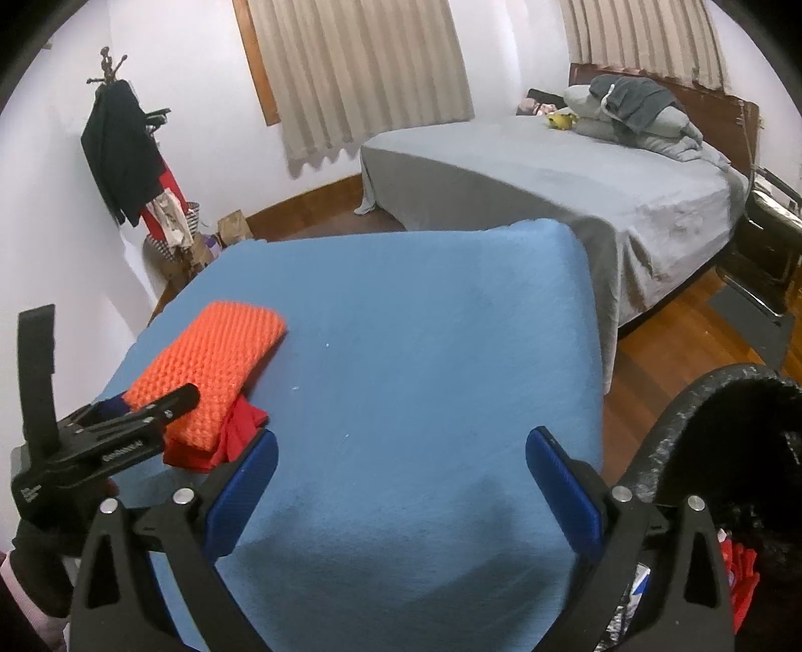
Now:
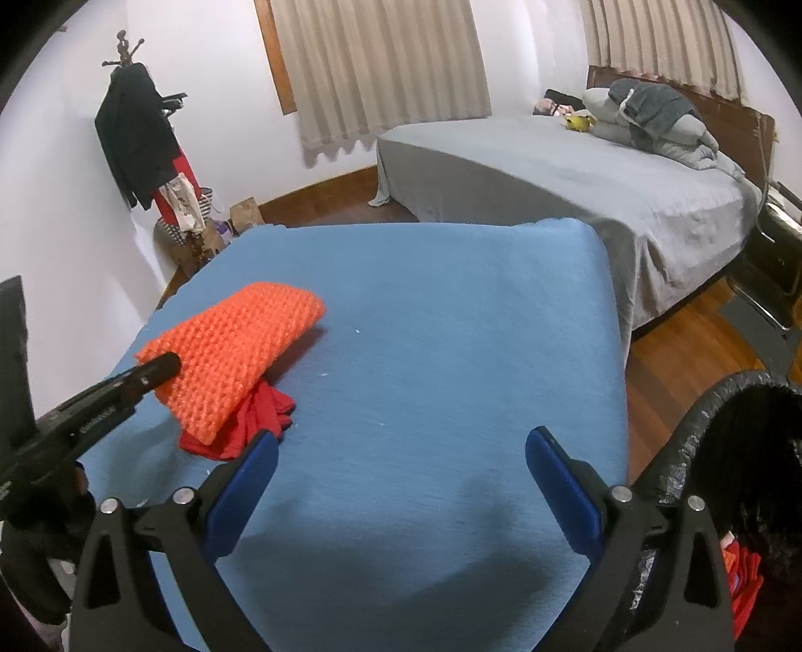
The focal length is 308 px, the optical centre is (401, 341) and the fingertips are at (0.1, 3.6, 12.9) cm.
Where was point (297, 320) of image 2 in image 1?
[263, 337]
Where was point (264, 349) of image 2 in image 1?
[235, 365]
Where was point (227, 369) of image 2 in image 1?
[203, 384]
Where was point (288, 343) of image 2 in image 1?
[257, 359]
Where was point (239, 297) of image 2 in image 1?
[206, 318]
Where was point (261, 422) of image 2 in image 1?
[241, 433]
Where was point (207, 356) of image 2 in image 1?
[184, 373]
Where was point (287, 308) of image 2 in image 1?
[252, 326]
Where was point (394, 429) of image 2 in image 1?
[375, 438]
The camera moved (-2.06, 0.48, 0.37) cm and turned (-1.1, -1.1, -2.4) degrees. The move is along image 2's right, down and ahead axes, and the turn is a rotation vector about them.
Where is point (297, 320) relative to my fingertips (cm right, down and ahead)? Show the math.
Match in image 1: (263, 337)
Lens distortion: too large to triangulate
Depth ≈ 23.4 cm
Right of the camera ≈ -8.2 cm
Down from the camera ≈ -1.7 cm
Offset = (right, down, depth) − fingertips = (-8.2, -1.7, 23.4) − (0.1, 3.6, 12.9) = (-8.3, -5.3, 10.5) cm
If I closed now, would that point be between the fingertips? no
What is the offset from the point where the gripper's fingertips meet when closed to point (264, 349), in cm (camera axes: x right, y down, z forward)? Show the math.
Match in image 1: (235, 365)
Lens distortion: too large to triangulate
Depth ≈ 21.3 cm
Right of the camera ≈ -10.2 cm
Down from the camera ≈ 0.6 cm
Offset = (right, down, depth) − fingertips = (-10.2, 0.6, 21.3) − (0.1, 3.6, 12.9) = (-10.3, -3.0, 8.4) cm
If I closed now, would that point be between the fingertips? no
